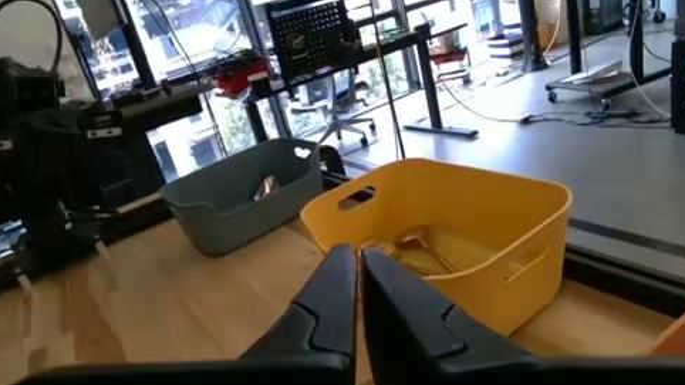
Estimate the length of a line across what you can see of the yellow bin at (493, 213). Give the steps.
True size ≈ 21.8 cm
Edge pixels: (302, 218), (562, 264)
Apparent size = √((562 - 302)² + (264 - 218)²) = 264 px
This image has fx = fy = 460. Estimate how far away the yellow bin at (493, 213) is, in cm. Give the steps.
Depth = focal length · true size / apparent size = 460 · 21.8 / 264 = 38.0 cm
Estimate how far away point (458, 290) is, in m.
0.285
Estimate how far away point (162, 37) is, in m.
3.438
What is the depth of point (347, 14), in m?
2.504
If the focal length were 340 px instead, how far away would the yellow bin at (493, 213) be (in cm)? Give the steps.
Depth = focal length · true size / apparent size = 340 · 21.8 / 264 = 28.1 cm
